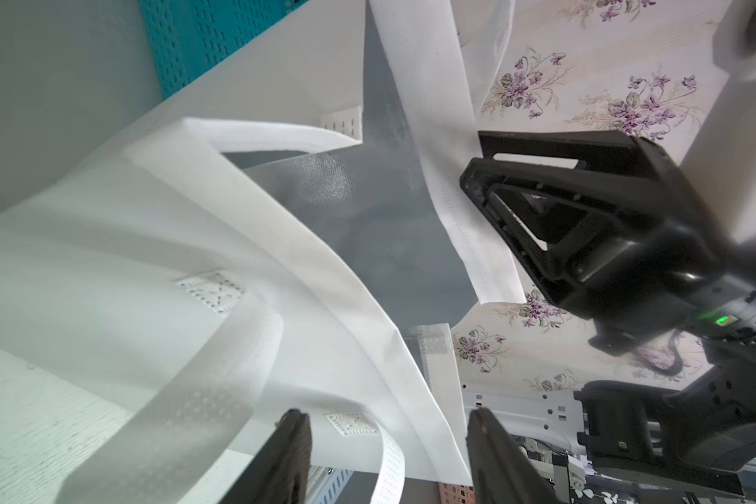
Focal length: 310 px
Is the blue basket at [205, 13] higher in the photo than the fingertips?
yes
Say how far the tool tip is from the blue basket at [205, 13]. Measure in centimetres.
roughly 44.1 cm
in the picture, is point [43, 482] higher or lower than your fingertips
lower
